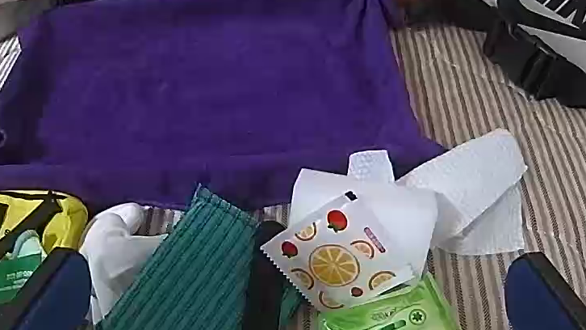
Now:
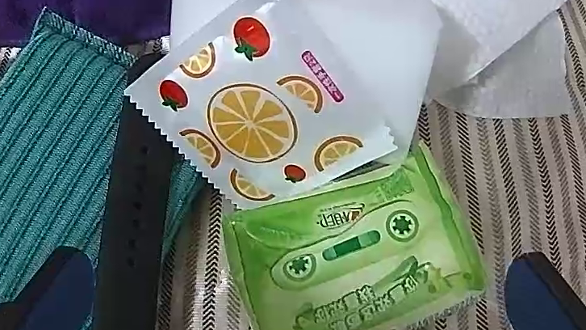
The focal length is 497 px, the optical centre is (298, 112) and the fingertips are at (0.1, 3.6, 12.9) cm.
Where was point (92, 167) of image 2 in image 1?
[235, 289]
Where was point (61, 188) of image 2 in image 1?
[216, 300]
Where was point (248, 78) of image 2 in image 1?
[334, 241]
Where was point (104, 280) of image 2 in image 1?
out of view
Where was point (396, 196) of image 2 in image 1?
[414, 301]
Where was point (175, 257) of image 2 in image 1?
out of view
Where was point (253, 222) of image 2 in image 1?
[333, 319]
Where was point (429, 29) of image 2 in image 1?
[432, 209]
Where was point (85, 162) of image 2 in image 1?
[231, 286]
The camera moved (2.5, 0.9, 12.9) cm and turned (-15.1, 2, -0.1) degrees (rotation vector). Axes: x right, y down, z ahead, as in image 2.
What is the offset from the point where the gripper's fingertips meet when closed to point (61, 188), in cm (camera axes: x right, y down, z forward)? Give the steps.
Same point in image 1: (216, 300)
Lens distortion: too large to triangulate
Depth by eye ≈ 15.6 cm
Right of the camera ≈ -8.2 cm
Down from the camera ≈ 2.6 cm
Offset = (right, down, depth) - fingertips = (-8.2, 2.6, 15.6) - (0.1, 3.6, 12.9) = (-8.3, -1.0, 2.7) cm
Between the fingers? no
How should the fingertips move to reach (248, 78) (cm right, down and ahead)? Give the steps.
Same point in image 1: (334, 241)
Lens distortion: small
Without the rotation = (334, 241) rotated by (15.1, -2, 0.1) degrees = (316, 107)
Disparity in x = 316 - 248 = 68 px
Pixels from centre = 316 - 298 = 18 px
Depth = (focal length × move right - pixels from centre × move ahead) / disparity = (497 × 2.5 - 18 × 12.9) / 68 = (1242.5 - 232.2) / 68 = 1010.3 / 68 = 14.9 cm
Right of the camera = (x - centre x) × depth / focal length = (248 - 298) × 14.9 / 497 = -1.5 cm
Down from the camera = (y - centre y) × depth / focal length = (78 - 112) × 14.9 / 497 = -1.0 cm
Offset = (right, down, depth) - fingertips = (-1.5, -1.0, 14.9) - (0.1, 3.6, 12.9) = (-1.6, -4.6, 2.0) cm
Between the fingers? no
